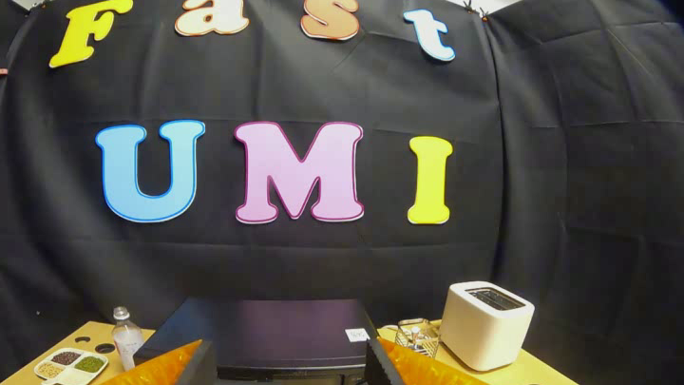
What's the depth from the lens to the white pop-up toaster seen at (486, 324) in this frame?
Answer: roughly 50.2 cm
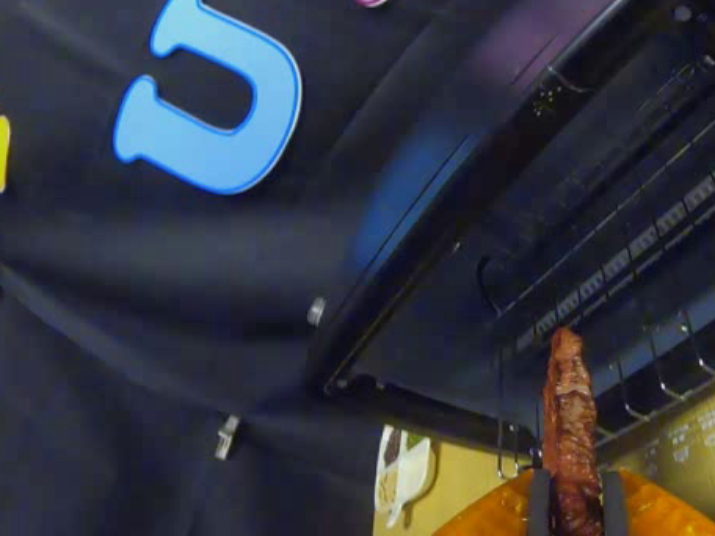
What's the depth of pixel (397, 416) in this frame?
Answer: roughly 26.9 cm
